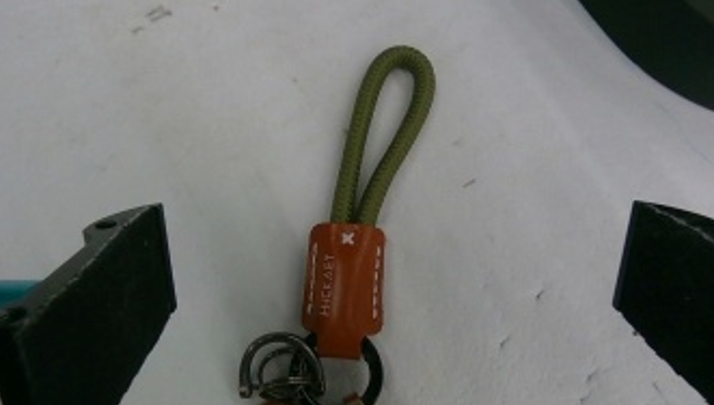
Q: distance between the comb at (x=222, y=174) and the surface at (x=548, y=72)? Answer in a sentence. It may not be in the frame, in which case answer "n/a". n/a
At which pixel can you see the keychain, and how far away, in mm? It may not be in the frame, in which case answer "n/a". (x=348, y=276), 139 mm
